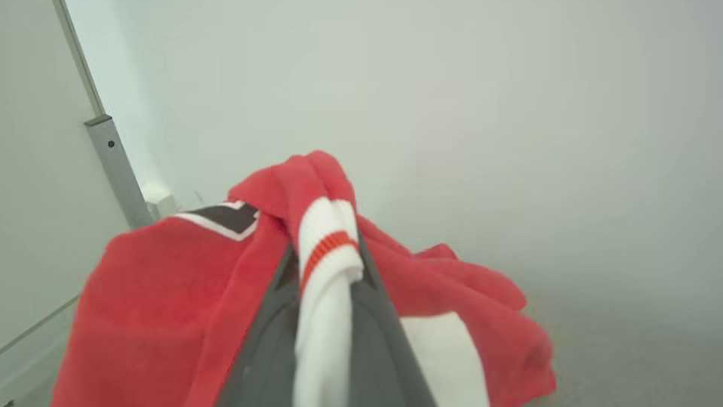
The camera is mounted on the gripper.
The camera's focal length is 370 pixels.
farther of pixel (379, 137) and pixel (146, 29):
pixel (146, 29)
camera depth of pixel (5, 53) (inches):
17.8
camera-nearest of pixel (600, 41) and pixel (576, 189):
pixel (600, 41)
